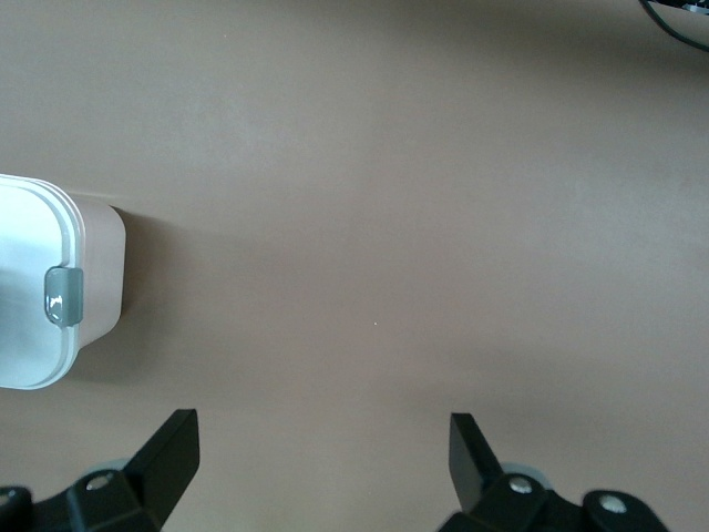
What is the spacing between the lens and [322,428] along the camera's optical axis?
2.086ft

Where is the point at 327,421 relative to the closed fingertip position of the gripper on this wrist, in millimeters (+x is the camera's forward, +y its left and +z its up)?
(471, 34, -168)

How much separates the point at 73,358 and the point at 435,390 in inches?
18.49

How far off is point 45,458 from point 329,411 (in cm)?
44.8

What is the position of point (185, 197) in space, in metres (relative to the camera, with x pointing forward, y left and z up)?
(0.606, 0.244, 0.099)

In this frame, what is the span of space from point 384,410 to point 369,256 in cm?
22.8

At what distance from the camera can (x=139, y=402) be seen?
642 millimetres

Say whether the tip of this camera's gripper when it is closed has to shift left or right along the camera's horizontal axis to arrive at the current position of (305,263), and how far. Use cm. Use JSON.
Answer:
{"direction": "left", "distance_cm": 6.3}

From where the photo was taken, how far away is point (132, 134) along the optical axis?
0.599 metres

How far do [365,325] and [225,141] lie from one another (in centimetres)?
32.5

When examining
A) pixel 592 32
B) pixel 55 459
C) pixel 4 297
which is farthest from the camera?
pixel 55 459

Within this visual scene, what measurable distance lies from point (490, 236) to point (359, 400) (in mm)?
302

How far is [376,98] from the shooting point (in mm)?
583

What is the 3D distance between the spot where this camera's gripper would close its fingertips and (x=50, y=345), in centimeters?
46.0

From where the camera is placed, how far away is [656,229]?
589 millimetres

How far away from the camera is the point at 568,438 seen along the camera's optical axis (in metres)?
0.625

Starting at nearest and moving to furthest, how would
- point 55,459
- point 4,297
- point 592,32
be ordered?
point 4,297 → point 592,32 → point 55,459

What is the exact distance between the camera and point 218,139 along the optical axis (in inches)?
23.46

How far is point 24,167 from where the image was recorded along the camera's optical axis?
1.998ft

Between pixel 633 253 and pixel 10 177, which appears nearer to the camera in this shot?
pixel 10 177

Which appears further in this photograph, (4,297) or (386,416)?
(386,416)

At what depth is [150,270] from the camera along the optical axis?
61.9 cm

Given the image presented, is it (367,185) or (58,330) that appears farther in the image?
(367,185)

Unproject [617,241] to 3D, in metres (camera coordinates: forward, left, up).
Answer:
(0.593, -0.363, 0.037)

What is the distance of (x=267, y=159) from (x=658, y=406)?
26.12 inches

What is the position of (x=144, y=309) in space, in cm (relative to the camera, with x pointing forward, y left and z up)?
(62.6, 31.2, -6.2)

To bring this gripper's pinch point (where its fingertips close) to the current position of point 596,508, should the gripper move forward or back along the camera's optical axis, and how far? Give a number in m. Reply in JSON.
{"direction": "back", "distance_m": 0.068}
